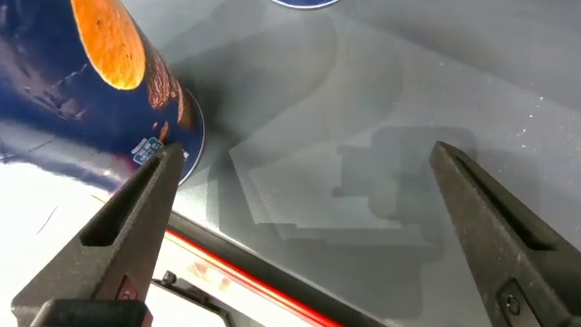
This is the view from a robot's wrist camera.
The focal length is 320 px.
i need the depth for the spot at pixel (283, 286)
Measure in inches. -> ~5.7 inches
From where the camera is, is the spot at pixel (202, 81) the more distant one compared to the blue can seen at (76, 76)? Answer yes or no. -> Yes
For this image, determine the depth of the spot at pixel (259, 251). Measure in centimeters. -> ~14.5 centimeters
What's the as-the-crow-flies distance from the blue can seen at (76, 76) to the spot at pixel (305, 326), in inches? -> ~5.0 inches
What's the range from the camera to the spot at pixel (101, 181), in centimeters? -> ~11.2 centimeters
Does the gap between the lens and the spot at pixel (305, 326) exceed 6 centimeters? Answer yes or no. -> Yes
